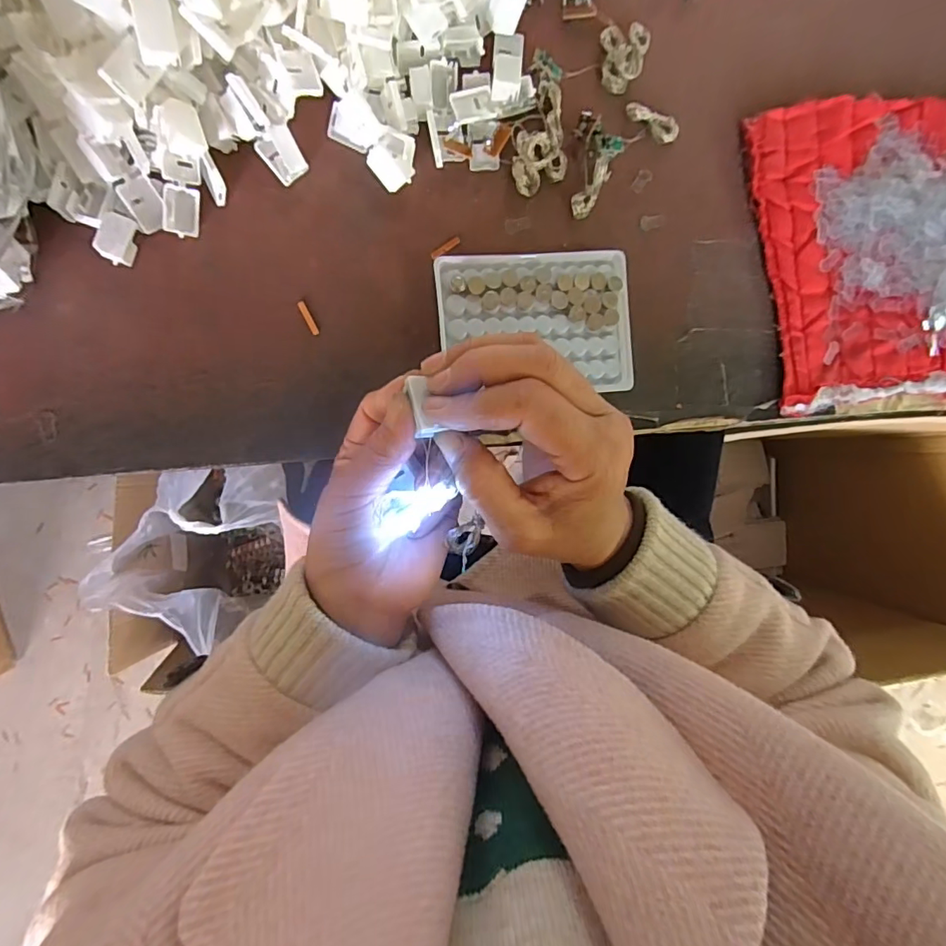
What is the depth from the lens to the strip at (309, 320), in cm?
32.7
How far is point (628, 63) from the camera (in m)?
0.338
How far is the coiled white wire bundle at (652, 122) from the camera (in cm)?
35.0
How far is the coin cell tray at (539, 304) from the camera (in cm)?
34.3
